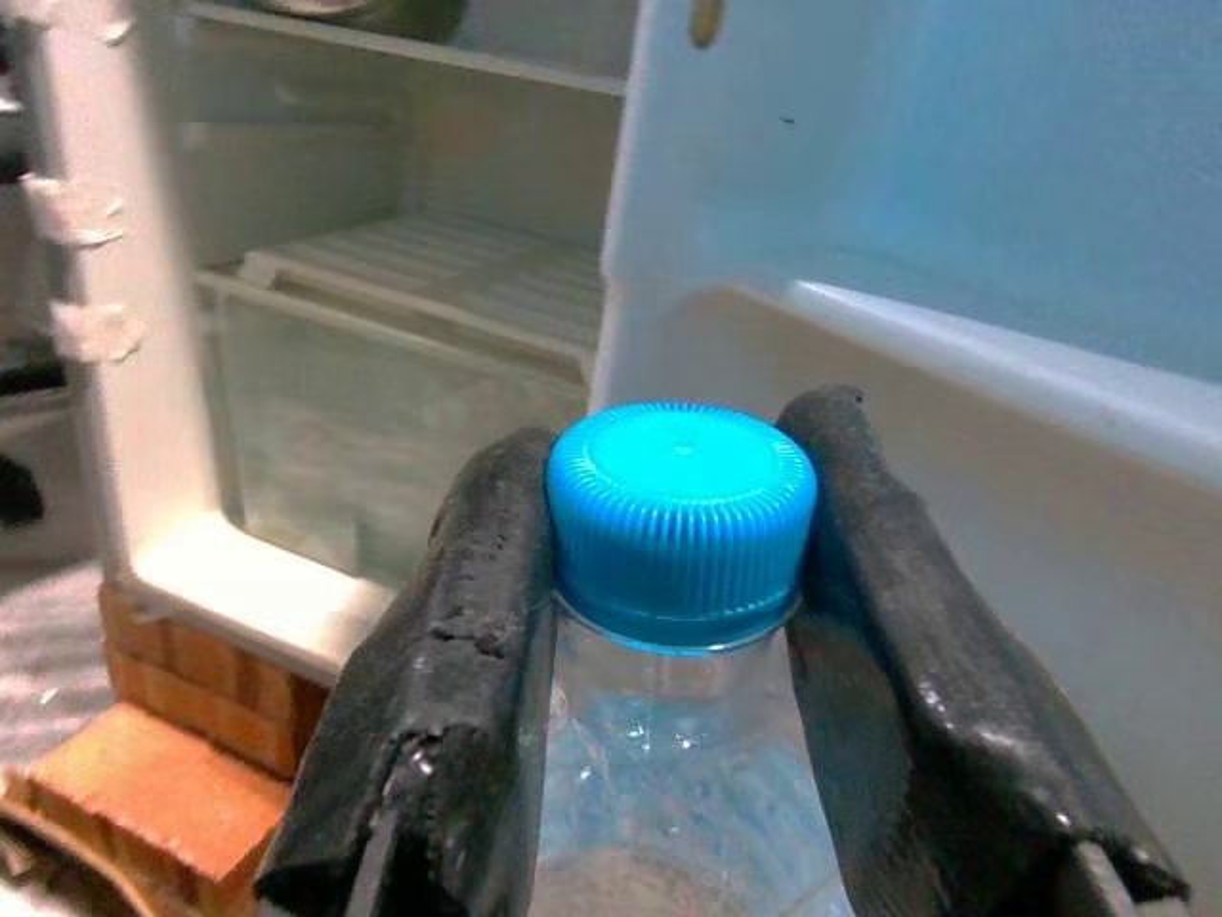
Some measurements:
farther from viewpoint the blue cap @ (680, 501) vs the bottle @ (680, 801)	the bottle
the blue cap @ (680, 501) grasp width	2.6 cm
